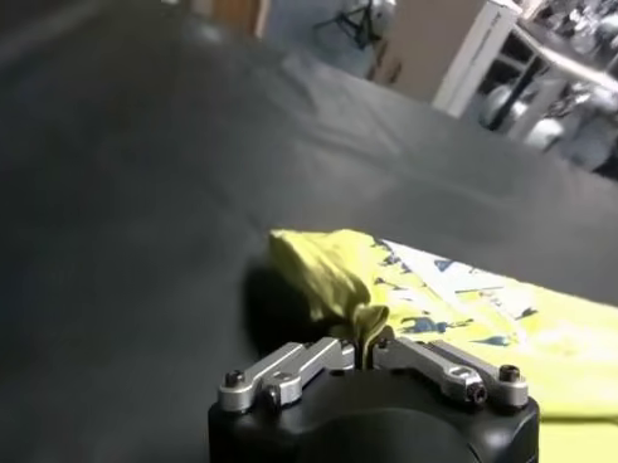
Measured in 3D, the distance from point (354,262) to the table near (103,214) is 15.9 centimeters.
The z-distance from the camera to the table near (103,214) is 26.7 centimeters.
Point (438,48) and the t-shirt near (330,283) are 120.1 centimeters apart.
